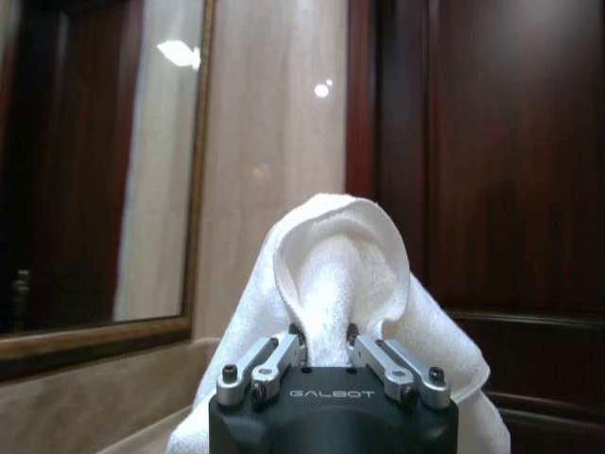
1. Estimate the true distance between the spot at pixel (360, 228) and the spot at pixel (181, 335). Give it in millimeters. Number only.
617
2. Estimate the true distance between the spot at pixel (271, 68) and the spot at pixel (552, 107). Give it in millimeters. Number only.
718
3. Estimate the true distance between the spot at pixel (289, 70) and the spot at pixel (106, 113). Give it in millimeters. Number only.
795
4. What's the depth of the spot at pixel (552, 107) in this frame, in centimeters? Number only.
72.2
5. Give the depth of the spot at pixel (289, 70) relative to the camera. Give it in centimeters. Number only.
88.1
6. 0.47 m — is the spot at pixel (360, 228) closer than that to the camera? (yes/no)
yes
